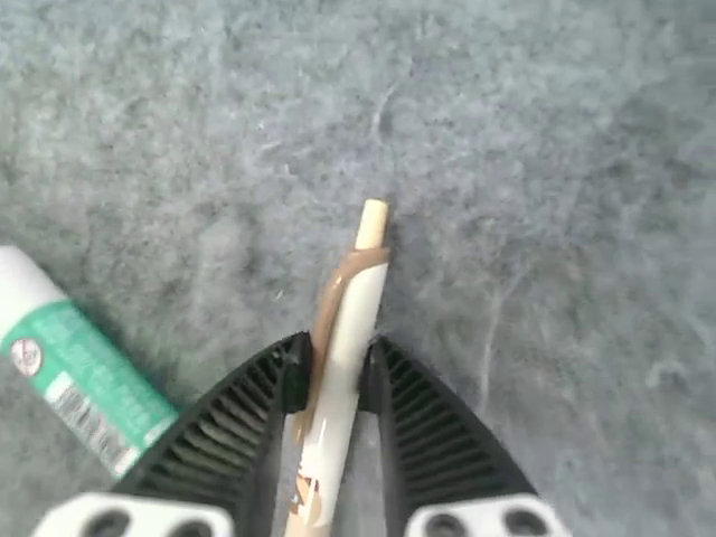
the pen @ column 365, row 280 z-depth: 12.4 cm.
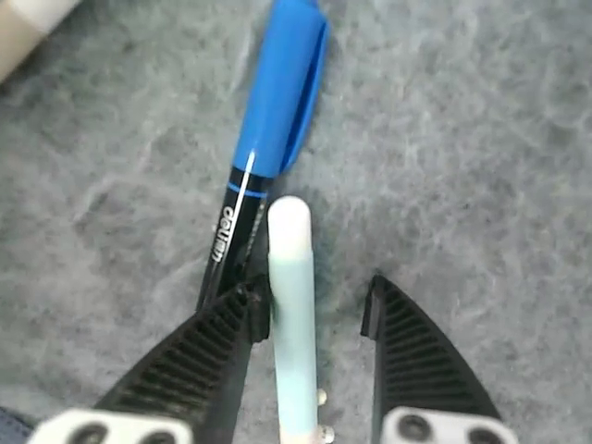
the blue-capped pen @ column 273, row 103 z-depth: 9.7 cm.
